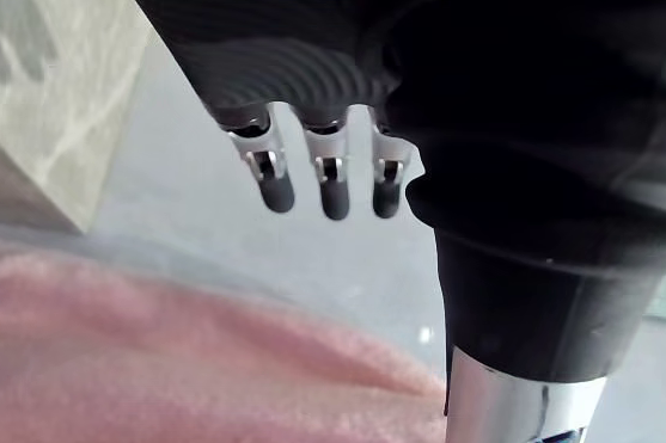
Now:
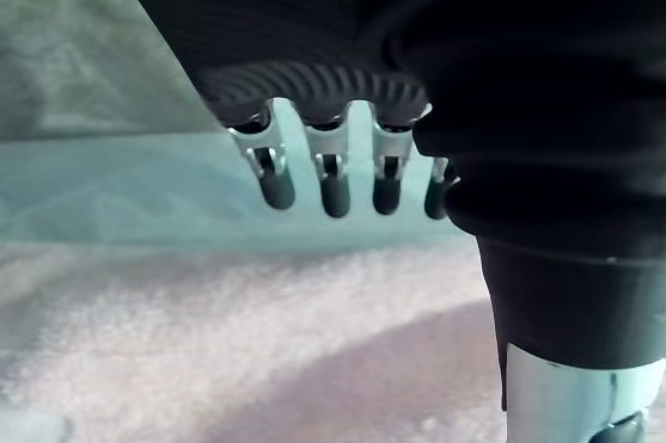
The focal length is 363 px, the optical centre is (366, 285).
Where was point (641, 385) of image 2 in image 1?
on the gripper
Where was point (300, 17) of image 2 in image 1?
on the gripper
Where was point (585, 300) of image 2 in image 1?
on the gripper
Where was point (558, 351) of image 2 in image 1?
on the gripper
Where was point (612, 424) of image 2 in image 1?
on the gripper
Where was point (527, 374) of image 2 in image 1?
on the gripper
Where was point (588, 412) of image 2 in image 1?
on the gripper
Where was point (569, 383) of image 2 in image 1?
on the gripper
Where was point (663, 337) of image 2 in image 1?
on the gripper
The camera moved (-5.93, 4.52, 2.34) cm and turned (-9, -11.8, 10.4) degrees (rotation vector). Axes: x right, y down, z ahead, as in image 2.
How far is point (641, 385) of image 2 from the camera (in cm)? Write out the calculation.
Same point in image 1: it moves with the camera, so can't triangulate
Estimated depth: about 6.7 cm
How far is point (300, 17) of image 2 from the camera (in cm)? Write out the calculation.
Same point in image 1: it moves with the camera, so can't triangulate
Estimated depth: about 6.1 cm
